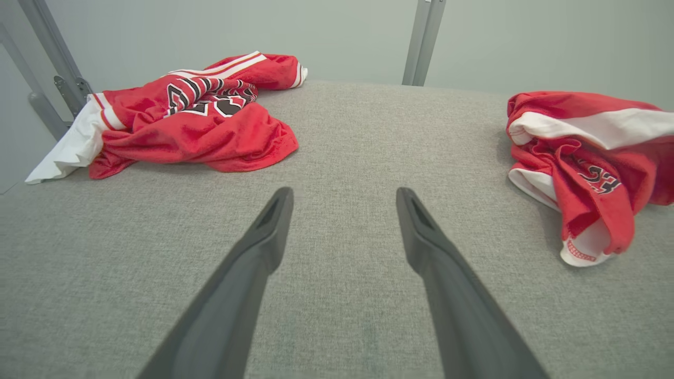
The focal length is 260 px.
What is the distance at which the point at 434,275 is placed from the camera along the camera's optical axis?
0.234 ft

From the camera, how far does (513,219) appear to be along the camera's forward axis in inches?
8.36

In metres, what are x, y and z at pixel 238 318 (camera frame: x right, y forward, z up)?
(-0.023, 0.062, -0.033)

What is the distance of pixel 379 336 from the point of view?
0.508 feet

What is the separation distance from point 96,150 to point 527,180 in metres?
0.386

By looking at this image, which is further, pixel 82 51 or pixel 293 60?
pixel 82 51

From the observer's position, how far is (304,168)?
0.249m

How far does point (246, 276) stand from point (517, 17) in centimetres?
87.8

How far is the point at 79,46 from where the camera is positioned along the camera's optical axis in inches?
27.28

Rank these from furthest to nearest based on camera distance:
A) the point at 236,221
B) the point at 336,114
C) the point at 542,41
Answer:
the point at 542,41 → the point at 336,114 → the point at 236,221

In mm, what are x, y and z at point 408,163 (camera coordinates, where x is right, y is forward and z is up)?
(73, 259, 17)

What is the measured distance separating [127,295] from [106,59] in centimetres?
87.9

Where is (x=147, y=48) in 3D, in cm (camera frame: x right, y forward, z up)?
(-52.4, 70.3, 36.9)

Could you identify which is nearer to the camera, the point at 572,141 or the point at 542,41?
the point at 572,141

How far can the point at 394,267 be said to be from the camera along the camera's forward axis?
18.2cm

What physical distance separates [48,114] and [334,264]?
96.2 cm

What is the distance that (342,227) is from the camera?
0.203 metres

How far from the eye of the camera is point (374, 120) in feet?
1.054

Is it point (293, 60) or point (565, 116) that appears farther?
point (293, 60)

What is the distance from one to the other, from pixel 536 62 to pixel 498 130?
24.03 inches

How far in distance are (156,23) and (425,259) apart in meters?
0.885

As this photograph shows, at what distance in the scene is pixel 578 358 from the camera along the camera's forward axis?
14.9cm

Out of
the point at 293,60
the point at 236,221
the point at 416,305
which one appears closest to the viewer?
the point at 416,305
